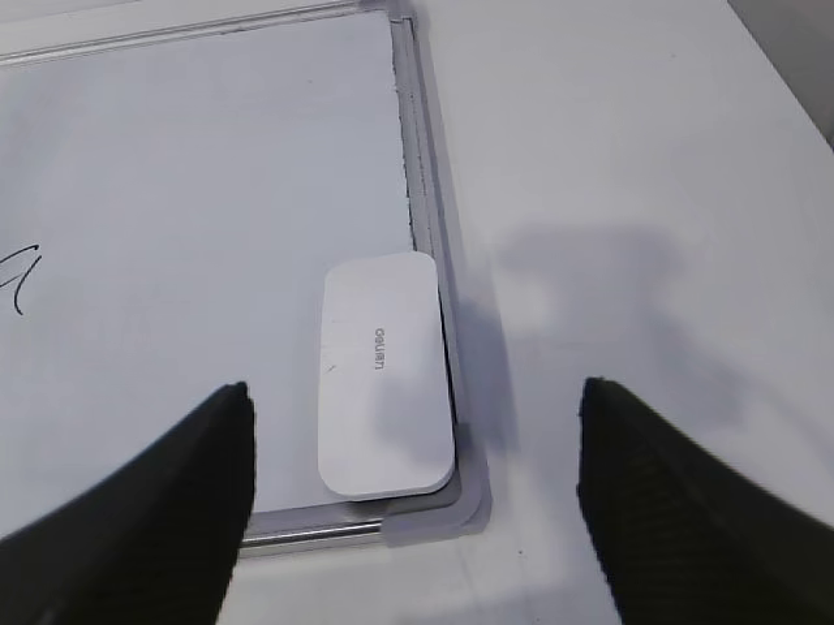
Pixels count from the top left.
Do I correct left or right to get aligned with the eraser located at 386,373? left
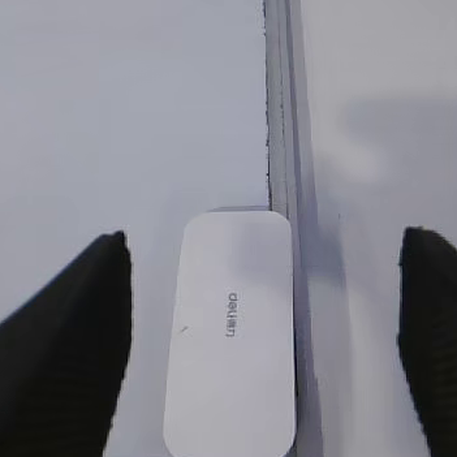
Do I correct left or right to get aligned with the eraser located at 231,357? left
